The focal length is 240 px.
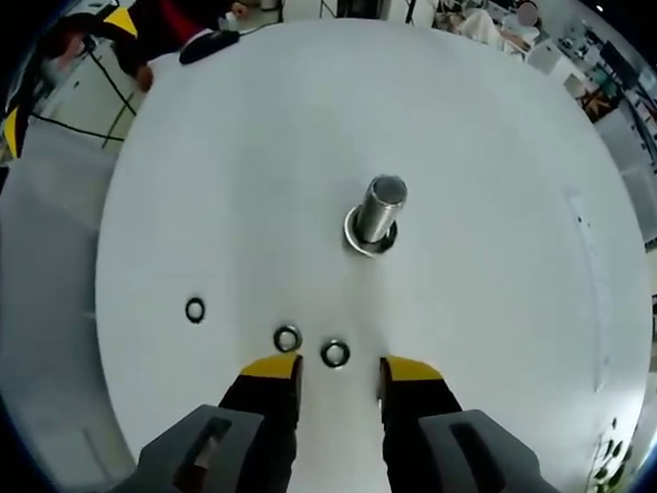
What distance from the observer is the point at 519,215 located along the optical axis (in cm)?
17.8

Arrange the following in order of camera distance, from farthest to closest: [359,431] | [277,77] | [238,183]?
[277,77] > [238,183] > [359,431]

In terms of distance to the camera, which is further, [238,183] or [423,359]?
[238,183]

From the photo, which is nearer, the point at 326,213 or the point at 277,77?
the point at 326,213

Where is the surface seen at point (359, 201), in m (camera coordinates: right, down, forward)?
(0.024, -0.034, 0.176)

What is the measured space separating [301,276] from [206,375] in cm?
10.2

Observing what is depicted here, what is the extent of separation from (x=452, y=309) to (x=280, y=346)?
0.124 m

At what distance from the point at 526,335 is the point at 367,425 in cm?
15.5

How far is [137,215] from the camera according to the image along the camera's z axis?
0.172 m

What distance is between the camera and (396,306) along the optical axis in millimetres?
153

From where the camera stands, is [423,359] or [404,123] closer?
[423,359]

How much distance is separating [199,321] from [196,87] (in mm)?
291

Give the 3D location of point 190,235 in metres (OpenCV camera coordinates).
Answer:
(-0.109, -0.009, 0.166)

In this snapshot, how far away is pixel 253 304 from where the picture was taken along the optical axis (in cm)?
15.2

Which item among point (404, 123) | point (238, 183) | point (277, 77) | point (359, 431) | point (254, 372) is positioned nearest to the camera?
point (254, 372)

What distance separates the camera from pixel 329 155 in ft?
0.619

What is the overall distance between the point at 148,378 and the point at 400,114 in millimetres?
335

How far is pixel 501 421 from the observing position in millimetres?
120

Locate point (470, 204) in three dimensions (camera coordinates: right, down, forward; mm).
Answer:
(123, -38, 178)

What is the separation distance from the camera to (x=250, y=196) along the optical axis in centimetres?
17.6

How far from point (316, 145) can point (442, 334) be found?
181 mm

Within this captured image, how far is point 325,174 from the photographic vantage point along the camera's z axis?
0.183 m

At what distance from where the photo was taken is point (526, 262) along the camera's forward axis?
0.163 metres
